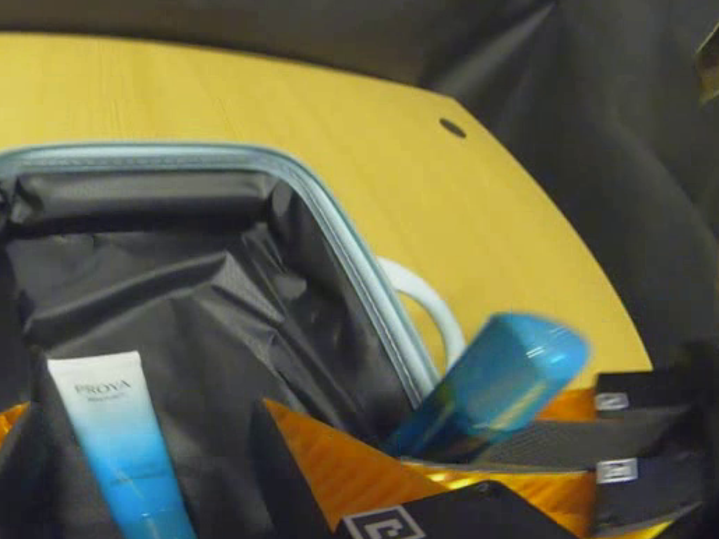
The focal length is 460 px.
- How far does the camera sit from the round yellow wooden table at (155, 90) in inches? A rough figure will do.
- about 16 inches
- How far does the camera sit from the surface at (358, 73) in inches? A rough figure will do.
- about 28 inches
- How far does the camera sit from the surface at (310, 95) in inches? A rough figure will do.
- about 22 inches
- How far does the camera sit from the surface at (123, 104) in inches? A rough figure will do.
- about 15 inches
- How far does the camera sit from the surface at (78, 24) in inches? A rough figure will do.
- about 16 inches
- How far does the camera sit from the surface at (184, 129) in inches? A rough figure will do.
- about 15 inches
